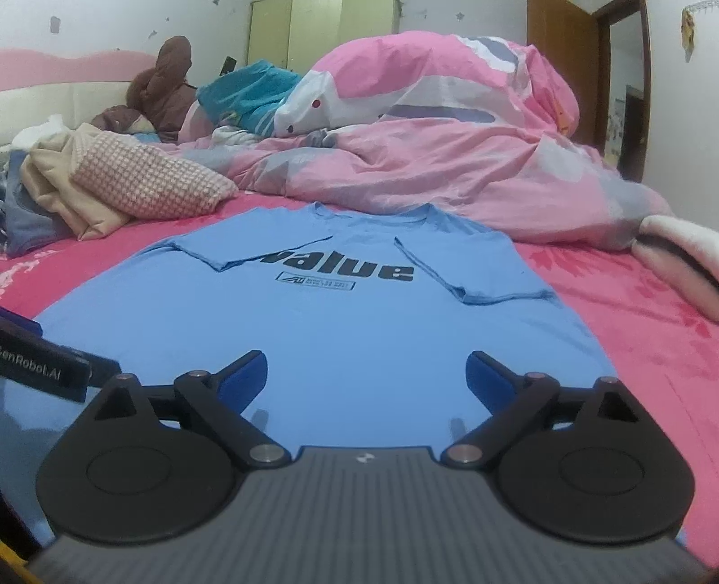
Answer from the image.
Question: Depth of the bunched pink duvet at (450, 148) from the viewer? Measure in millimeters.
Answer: 578 mm

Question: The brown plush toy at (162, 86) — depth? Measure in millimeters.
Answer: 956 mm

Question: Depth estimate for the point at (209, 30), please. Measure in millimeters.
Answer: 1522 mm

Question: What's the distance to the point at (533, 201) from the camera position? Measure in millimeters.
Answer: 505 mm

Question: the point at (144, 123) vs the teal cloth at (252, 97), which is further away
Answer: The point at (144, 123)

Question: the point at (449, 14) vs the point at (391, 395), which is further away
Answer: The point at (449, 14)

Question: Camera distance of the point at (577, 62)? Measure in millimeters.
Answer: 1850 mm

